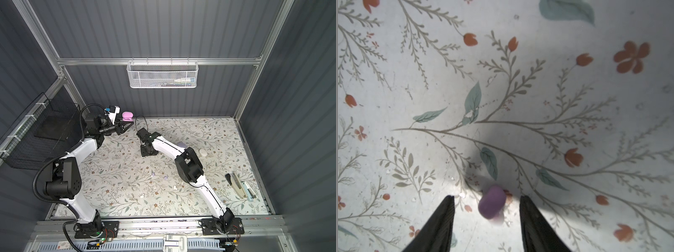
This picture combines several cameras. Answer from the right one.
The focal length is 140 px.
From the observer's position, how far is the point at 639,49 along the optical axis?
84 mm

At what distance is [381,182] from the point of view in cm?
11.0

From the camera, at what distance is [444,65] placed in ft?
0.301

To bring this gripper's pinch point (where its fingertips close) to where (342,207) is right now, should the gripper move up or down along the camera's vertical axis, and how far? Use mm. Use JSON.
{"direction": "down", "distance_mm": 25}

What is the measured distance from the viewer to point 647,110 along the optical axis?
8.9cm

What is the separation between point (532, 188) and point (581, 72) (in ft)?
0.244

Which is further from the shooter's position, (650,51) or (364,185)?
(364,185)

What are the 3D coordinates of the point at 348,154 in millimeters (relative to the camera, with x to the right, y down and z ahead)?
(-141, 24, 109)

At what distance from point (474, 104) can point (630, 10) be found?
0.315 feet

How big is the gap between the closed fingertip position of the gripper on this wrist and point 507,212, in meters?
0.018

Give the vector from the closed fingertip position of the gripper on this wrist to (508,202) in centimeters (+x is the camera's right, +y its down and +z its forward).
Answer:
(1.3, 0.3, 0.9)

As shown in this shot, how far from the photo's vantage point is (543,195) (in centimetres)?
10.1

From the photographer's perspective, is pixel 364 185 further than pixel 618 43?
Yes

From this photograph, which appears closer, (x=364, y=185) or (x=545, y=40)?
(x=545, y=40)

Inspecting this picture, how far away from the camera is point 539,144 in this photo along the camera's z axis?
0.096 m

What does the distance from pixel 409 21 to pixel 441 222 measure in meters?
0.120

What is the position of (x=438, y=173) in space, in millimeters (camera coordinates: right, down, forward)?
(-53, 34, 105)

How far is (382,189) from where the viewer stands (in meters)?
0.111

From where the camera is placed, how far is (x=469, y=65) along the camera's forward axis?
0.091 m

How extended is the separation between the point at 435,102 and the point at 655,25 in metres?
0.131

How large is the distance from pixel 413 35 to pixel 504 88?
72 mm

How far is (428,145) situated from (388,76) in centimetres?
5.7

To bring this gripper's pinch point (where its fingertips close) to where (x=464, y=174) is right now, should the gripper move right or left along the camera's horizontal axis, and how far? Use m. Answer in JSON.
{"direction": "left", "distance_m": 0.020}

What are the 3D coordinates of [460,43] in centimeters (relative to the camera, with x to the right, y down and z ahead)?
(-3.0, -5.0, 8.9)

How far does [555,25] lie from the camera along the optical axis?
8.4 centimetres
